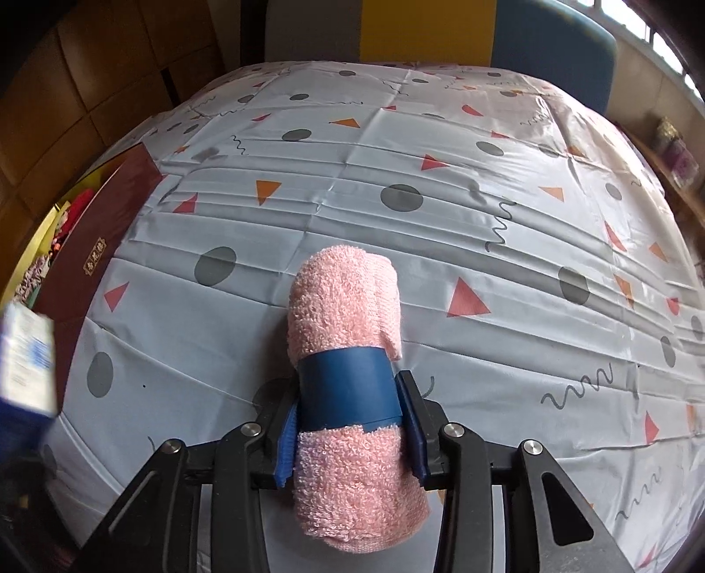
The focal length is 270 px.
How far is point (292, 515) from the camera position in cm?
9.2

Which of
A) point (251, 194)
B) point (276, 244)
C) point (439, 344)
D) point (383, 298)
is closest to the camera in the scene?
point (383, 298)

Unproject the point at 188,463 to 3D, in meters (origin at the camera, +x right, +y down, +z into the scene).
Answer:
(-0.050, 0.048, 0.063)

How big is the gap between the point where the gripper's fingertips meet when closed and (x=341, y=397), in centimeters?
4.4

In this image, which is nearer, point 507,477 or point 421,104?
point 507,477

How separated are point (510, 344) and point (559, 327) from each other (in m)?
0.041

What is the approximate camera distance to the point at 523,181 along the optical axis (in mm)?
190

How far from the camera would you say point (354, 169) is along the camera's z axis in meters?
0.197

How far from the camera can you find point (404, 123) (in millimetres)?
242

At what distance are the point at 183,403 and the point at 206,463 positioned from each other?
0.068m

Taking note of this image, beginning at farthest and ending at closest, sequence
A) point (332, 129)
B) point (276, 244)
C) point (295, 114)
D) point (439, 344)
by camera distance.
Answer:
point (295, 114) → point (332, 129) → point (276, 244) → point (439, 344)

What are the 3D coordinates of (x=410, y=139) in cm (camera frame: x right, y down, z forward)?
(5.8, -16.3, 22.2)

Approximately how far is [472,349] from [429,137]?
8.51 inches

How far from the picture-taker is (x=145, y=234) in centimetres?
17.9

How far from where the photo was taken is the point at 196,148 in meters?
0.249

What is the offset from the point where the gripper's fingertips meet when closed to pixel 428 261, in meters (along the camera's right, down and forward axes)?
(0.044, -0.064, 0.024)

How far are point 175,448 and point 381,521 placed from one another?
6.9cm

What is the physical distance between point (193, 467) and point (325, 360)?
0.058 metres

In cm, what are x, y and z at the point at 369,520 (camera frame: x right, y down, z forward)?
(0.6, 6.6, 6.6)

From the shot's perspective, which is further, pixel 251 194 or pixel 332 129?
pixel 332 129

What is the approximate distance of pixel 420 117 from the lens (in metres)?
0.253

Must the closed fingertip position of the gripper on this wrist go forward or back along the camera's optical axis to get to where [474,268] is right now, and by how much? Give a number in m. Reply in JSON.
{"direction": "forward", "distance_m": 0.020}

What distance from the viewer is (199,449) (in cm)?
6.9

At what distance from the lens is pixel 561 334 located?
126 mm

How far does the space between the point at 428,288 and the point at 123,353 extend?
195 millimetres

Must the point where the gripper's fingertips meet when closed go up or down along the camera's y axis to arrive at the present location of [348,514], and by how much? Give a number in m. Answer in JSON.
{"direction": "down", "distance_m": 0.027}

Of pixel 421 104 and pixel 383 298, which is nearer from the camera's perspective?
pixel 383 298
